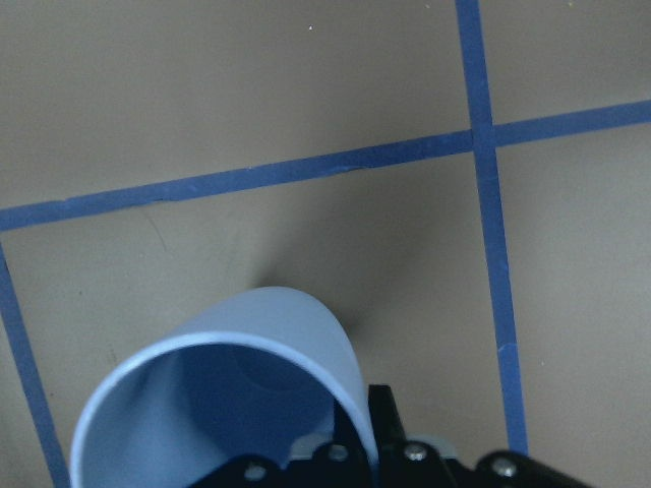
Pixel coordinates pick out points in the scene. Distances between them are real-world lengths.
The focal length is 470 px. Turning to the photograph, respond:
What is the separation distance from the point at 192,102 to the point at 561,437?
0.242 metres

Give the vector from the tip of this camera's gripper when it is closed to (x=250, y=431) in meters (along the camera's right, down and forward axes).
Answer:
(-0.043, 0.019, 0.032)

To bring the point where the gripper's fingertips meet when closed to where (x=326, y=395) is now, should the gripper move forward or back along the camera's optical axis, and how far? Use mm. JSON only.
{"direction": "forward", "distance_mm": 48}

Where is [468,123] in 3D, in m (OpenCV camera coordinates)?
(0.063, -0.054, 0.212)

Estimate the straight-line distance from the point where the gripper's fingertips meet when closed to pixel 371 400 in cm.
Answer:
1.7

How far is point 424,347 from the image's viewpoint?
23.0 centimetres

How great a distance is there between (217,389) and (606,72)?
218 mm

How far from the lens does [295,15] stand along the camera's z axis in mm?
204

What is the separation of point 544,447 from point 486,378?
0.049 m

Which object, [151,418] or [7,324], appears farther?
[7,324]

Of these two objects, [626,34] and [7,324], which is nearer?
[626,34]

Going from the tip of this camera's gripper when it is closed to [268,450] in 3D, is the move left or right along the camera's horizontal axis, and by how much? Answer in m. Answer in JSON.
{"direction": "left", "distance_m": 0.035}

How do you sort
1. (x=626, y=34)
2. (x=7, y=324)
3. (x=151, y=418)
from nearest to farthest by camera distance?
(x=151, y=418) → (x=626, y=34) → (x=7, y=324)

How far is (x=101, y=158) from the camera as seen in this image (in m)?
0.215

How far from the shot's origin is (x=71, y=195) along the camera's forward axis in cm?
21.8

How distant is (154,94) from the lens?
210 mm

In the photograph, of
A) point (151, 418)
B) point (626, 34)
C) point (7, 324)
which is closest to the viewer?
point (151, 418)

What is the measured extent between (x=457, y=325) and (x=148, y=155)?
0.542ft

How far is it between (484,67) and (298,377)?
16.2 centimetres

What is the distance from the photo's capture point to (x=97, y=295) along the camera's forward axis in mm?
226

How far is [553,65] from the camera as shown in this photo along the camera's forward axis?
0.681ft

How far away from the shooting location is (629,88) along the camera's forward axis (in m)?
0.209

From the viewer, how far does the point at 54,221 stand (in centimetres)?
22.0

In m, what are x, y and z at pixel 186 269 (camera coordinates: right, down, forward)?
(-0.067, 0.012, 0.224)

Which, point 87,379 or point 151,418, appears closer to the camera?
point 151,418

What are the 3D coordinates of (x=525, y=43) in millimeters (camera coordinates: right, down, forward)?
(86, -88, 206)

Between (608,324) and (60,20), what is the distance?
28.8cm
